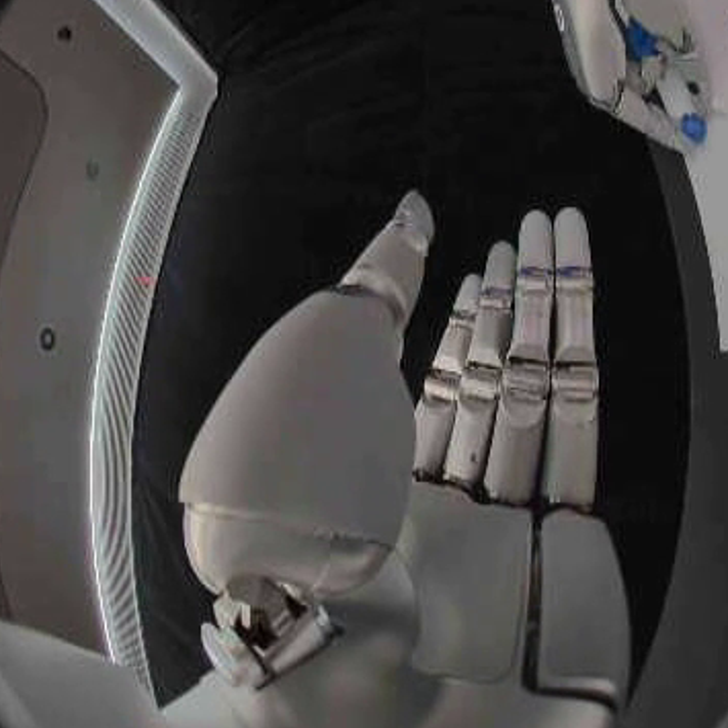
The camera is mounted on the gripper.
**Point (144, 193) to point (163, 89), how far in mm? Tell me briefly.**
About 611 mm, straight-line.

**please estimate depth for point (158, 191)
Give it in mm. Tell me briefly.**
The camera is 1196 mm from point (158, 191).

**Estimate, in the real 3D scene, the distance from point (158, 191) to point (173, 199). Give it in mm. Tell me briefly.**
Approximately 102 mm.

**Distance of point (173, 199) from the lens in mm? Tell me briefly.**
Roughly 1237 mm.

